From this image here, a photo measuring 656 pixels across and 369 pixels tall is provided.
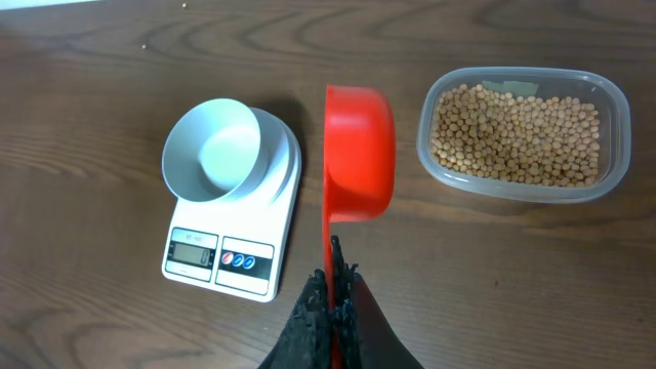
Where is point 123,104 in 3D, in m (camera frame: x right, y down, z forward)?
(-0.326, -0.128, 0.535)

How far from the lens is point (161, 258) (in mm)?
427

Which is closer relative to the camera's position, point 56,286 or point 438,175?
point 438,175

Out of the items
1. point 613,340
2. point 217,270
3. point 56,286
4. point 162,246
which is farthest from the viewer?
point 56,286

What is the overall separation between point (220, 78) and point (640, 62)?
1.651 ft

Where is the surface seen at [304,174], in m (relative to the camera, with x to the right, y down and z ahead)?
(-0.024, -0.010, 0.406)

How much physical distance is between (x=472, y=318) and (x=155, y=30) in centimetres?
63.7

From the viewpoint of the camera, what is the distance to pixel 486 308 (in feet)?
1.023

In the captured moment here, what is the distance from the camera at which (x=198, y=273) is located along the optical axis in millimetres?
389

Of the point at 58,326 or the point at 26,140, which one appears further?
the point at 26,140

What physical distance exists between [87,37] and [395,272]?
0.691 metres

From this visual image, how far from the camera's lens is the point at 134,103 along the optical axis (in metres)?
0.528

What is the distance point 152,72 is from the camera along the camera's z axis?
0.538m

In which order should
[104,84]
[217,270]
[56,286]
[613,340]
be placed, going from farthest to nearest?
1. [104,84]
2. [56,286]
3. [217,270]
4. [613,340]

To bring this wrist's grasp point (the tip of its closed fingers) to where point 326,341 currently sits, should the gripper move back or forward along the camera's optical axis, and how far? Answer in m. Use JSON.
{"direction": "back", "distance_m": 0.029}

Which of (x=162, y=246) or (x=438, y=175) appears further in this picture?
(x=162, y=246)

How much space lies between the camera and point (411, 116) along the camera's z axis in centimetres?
39.1

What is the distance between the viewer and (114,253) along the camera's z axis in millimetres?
451

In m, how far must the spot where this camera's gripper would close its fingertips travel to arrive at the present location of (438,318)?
0.269

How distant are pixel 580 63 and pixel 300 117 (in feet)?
1.050

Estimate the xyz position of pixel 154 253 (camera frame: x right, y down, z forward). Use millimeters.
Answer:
(-223, 93, 433)

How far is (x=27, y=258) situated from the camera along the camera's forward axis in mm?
492

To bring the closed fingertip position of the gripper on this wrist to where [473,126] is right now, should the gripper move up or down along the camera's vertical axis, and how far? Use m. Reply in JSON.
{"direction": "up", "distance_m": 0.087}

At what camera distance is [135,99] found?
530 millimetres

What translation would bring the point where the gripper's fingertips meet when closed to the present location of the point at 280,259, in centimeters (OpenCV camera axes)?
(-4.9, 5.0, 27.1)

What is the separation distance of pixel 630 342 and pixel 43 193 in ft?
2.479

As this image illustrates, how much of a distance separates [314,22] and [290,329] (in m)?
0.483
